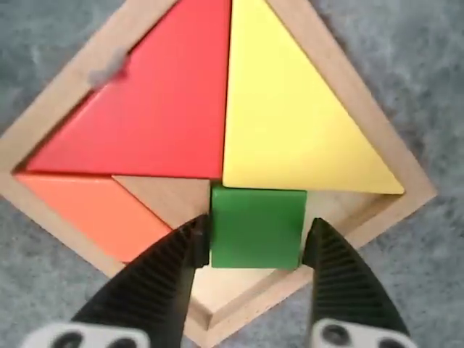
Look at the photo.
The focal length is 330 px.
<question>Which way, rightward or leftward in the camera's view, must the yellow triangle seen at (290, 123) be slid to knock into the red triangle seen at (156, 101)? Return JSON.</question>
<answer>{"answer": "leftward"}</answer>
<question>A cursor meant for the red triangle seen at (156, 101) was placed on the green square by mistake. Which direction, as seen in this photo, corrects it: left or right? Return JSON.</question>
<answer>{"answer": "left"}</answer>
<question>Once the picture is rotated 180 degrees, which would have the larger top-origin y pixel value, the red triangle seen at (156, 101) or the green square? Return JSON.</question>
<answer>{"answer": "the red triangle"}</answer>
